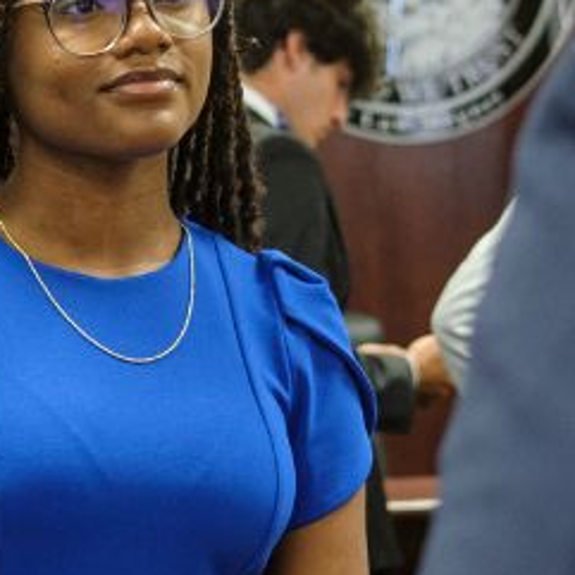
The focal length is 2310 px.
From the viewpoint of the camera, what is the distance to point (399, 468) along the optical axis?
567 cm

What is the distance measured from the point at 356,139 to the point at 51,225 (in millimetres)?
3921

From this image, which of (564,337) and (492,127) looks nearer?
(564,337)

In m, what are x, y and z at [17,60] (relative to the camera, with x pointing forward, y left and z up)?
(1.72, 0.20, 0.17)

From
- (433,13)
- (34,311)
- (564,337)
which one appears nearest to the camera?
(564,337)

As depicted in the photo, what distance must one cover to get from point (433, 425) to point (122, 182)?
4.05m

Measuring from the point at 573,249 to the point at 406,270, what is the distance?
507cm

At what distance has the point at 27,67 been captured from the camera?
171cm

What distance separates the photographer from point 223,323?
1.69 metres

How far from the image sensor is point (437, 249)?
18.6 feet

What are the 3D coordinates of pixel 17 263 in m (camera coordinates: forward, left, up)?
(1.65, 0.19, 0.02)

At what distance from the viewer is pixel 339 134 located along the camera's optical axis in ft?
18.2

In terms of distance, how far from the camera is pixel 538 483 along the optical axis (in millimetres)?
567

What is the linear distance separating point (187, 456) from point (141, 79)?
299 millimetres

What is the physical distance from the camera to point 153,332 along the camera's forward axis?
1640 millimetres

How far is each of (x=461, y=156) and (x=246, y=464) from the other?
415 cm

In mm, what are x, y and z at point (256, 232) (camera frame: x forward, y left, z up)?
(1922, 26, 46)

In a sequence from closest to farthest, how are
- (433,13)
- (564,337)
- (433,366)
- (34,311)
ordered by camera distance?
(564,337) < (34,311) < (433,366) < (433,13)

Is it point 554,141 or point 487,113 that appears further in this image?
point 487,113

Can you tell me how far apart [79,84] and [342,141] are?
389 centimetres

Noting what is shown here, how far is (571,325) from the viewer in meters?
0.57

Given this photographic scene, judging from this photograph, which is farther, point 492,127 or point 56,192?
point 492,127

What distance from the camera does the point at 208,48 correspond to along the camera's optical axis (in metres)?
1.77
